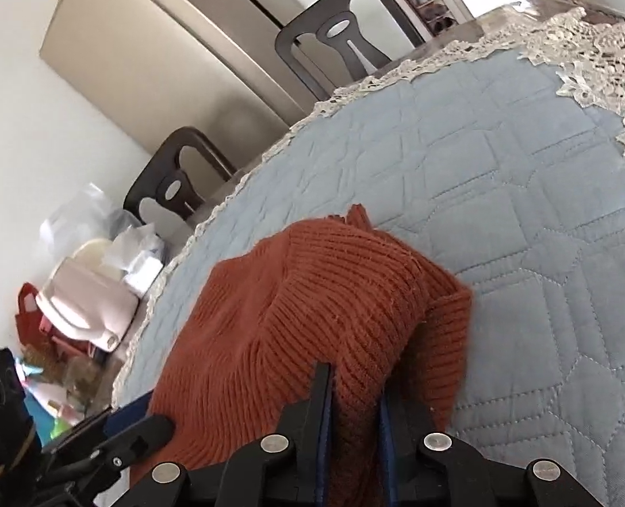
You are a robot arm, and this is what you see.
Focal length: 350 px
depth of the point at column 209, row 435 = 140 millimetres
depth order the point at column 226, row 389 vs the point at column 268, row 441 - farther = the point at column 226, row 389
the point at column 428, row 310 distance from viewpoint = 123 millimetres
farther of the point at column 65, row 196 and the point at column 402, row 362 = the point at column 65, row 196
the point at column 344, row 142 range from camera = 352 millimetres
